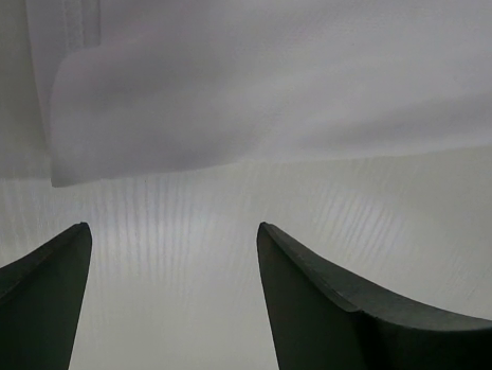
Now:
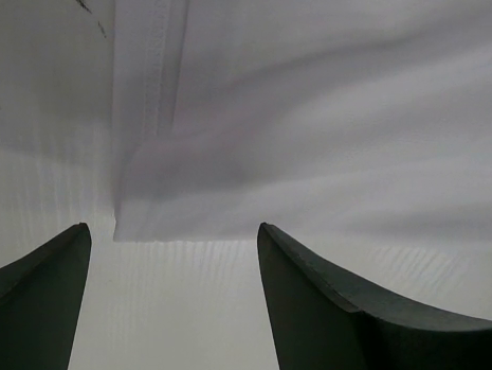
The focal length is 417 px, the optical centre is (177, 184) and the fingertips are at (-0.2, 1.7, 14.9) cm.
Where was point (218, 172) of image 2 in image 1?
[157, 86]
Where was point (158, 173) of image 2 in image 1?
[91, 94]
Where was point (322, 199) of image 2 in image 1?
[270, 110]
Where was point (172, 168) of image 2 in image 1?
[106, 85]
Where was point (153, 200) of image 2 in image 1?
[90, 125]
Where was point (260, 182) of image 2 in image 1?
[203, 93]
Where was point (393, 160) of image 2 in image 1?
[334, 57]
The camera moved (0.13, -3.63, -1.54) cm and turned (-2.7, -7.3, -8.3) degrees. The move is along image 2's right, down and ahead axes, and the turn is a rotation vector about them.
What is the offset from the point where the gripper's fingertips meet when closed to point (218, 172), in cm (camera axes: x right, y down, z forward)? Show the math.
Same point in image 1: (157, 86)
Lens distortion: small
Without the rotation = (157, 86) rotated by (2.7, 7.3, 8.3) degrees = (226, 67)
Shift in y = 67 − 172 = -105 px
Pixels from centre = 67 − 184 = -117 px
Depth = (focal length × move down − pixels from centre × move ahead) ÷ shift = (417 × (-3.63) − (-117) × (-1.54)) ÷ (-105) = (-1513.71 − 180.18) ÷ (-105) = -1693.89 ÷ (-105) = 16.1 cm
Right of the camera = (x − centre x) × depth ÷ focal length = (218 − 177) × 16.1 ÷ 417 = 1.6 cm
Down from the camera = (y − centre y) × depth ÷ focal length = (172 − 184) × 16.1 ÷ 417 = -0.5 cm
From the fingertips = (right, down, depth) − fingertips = (1.6, -0.5, 16.1) − (-0.2, 1.7, 14.9) = (1.8, -2.2, 1.2) cm
Between the fingers? no
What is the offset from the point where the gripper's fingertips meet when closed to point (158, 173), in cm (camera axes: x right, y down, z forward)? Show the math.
Same point in image 1: (91, 94)
Lens distortion: small
Without the rotation = (91, 94) rotated by (2.7, 7.3, 8.3) degrees = (160, 67)
Shift in y = 67 − 173 = -106 px
Pixels from centre = 67 − 184 = -117 px
Depth = (focal length × move down − pixels from centre × move ahead) ÷ shift = (417 × (-3.63) − (-117) × (-1.54)) ÷ (-106) = (-1513.71 − 180.18) ÷ (-106) = -1693.89 ÷ (-106) = 16.0 cm
Right of the camera = (x − centre x) × depth ÷ focal length = (158 − 177) × 16.0 ÷ 417 = -0.7 cm
Down from the camera = (y − centre y) × depth ÷ focal length = (173 − 184) × 16.0 ÷ 417 = -0.4 cm
From the fingertips = (right, down, depth) − fingertips = (-0.7, -0.4, 16.0) − (-0.2, 1.7, 14.9) = (-0.5, -2.1, 1.1) cm
Between the fingers? no
